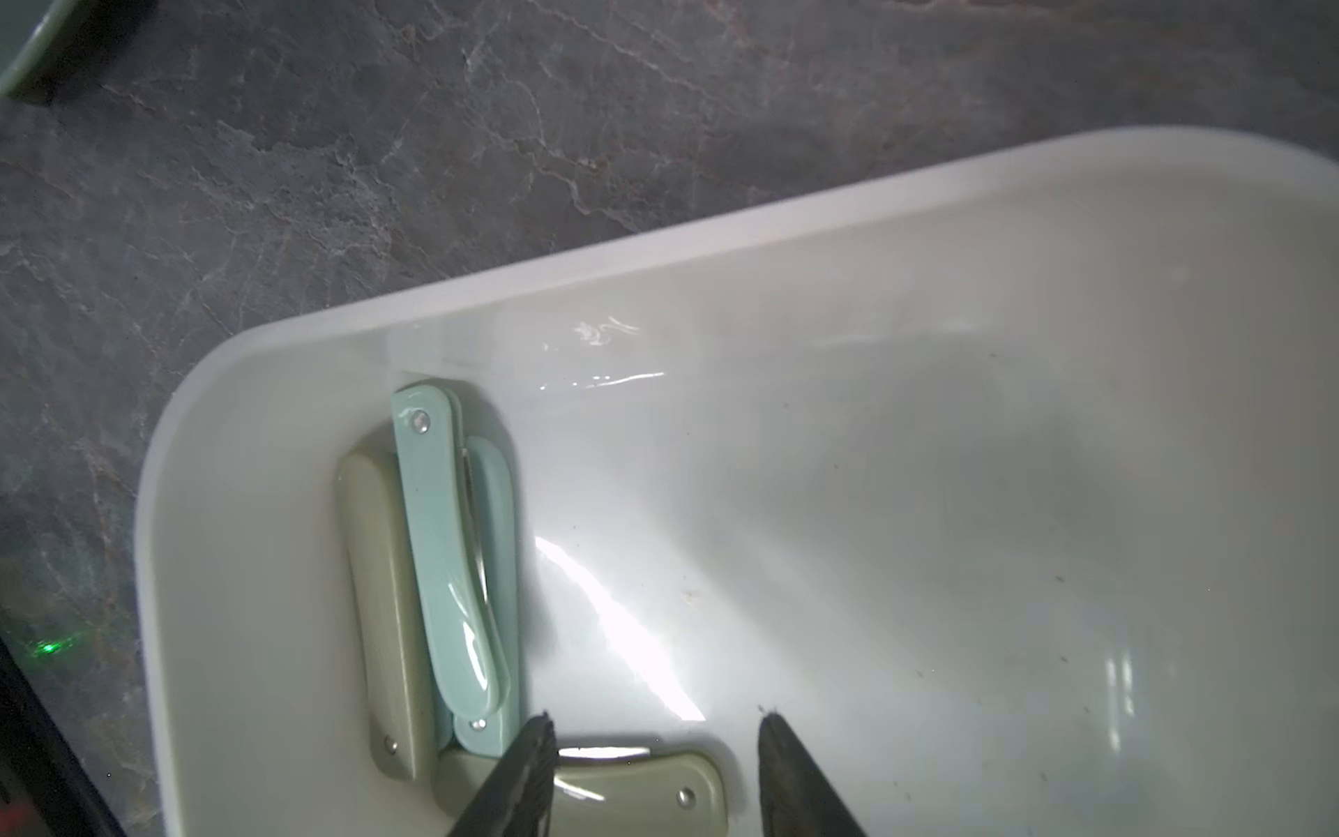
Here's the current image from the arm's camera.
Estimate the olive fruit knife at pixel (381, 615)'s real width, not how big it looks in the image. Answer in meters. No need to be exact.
0.02
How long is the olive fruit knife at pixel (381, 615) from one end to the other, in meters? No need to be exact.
0.10
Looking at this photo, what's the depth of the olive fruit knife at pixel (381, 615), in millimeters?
148
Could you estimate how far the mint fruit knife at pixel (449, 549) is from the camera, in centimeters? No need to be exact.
14
